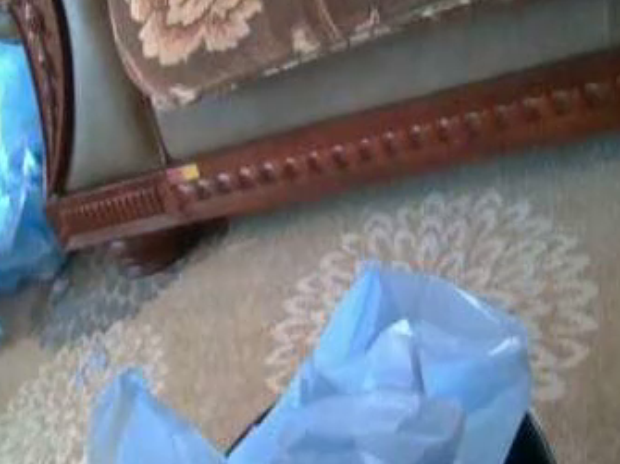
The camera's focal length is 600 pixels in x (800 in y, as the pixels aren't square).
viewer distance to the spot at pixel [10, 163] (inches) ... 45.6
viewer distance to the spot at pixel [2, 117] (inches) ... 45.1
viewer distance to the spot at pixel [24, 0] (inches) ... 36.3
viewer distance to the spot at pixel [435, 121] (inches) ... 34.1
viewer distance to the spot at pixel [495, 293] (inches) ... 31.2
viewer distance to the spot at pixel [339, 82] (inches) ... 34.9
